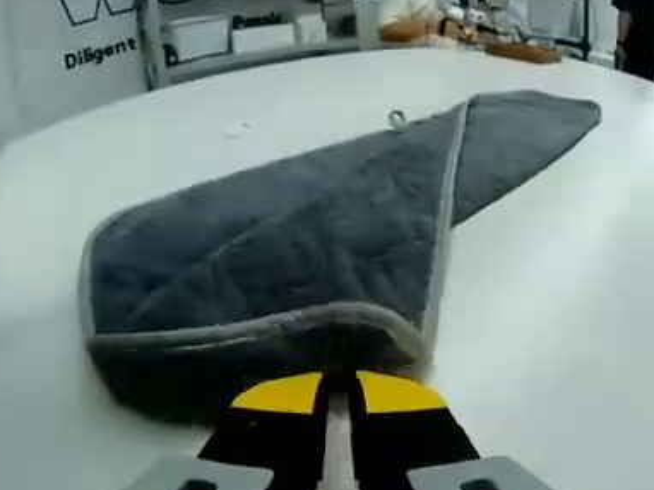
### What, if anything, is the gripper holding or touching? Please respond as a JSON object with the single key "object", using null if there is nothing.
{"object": "grey towel"}

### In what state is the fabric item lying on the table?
The fabric item is unevenly folded over on itself.

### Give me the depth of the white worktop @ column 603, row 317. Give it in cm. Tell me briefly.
Looks like 15.6 cm.

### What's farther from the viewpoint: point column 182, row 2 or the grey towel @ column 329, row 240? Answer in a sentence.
Point column 182, row 2 is further away.

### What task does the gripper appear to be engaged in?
The gripper appears to be folding or unfolding a grey towel on a white table.

